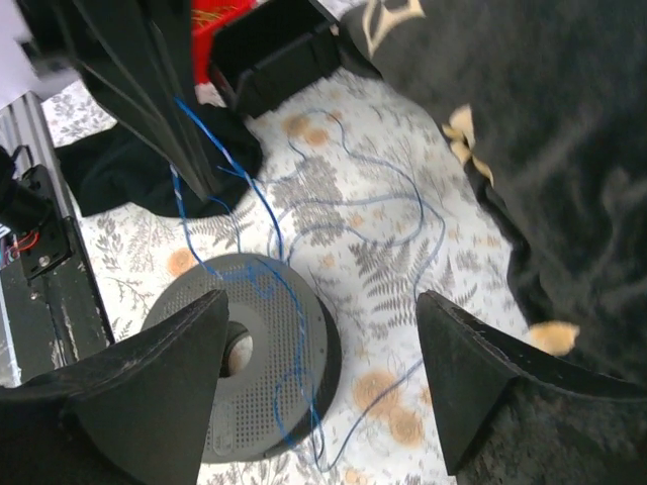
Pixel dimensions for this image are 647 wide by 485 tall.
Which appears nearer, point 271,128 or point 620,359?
point 620,359

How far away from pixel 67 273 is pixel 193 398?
22.49 inches

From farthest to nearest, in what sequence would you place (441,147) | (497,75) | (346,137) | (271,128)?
(271,128), (346,137), (441,147), (497,75)

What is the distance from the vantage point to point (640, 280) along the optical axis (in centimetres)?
29.4

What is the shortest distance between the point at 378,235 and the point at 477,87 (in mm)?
188

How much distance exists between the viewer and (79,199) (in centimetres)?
60.6

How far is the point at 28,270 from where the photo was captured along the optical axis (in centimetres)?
60.0

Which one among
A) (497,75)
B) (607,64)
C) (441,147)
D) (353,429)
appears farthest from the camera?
(441,147)

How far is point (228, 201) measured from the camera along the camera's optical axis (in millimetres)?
559

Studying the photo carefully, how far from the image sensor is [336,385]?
1.419ft

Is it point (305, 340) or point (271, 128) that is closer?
point (305, 340)

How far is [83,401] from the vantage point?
62mm

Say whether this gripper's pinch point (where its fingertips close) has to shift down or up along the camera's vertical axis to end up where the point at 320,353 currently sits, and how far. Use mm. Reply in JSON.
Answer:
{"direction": "down", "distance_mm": 79}

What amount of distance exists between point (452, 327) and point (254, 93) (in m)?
0.54

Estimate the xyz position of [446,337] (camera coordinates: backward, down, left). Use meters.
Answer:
(-0.115, 0.025, -0.032)

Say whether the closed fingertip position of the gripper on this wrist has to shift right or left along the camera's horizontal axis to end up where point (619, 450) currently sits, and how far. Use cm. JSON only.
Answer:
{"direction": "right", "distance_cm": 3.6}

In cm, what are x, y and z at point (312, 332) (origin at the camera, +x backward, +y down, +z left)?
(-40.0, 8.3, 1.0)

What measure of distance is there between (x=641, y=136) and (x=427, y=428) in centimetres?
29.3

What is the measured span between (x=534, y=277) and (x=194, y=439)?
37.7 cm

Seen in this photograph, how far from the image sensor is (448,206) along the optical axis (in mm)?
495

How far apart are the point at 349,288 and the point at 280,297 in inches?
3.59

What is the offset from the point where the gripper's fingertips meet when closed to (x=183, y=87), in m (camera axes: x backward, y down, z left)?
(-0.038, -0.086, 0.059)

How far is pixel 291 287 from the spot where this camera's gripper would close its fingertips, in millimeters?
279

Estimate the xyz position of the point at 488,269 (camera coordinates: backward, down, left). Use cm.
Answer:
(-45.2, 2.8, -17.1)

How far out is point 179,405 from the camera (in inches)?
3.97

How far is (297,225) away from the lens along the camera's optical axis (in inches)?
20.96

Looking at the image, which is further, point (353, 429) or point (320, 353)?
point (353, 429)
